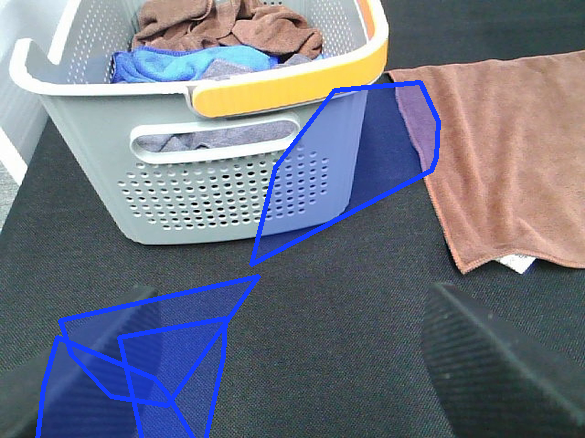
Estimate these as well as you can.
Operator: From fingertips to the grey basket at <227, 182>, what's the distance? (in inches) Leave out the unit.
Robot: 10.0
